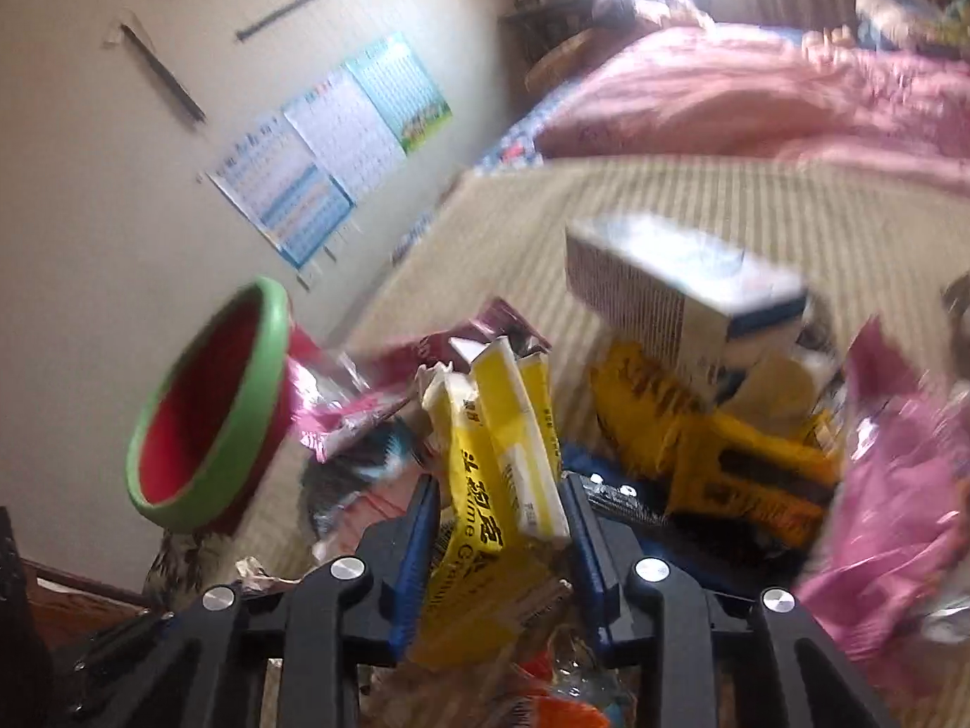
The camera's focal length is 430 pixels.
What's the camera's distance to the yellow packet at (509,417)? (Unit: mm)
I'd estimate 117 millimeters.
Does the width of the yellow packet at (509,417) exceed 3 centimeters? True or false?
False
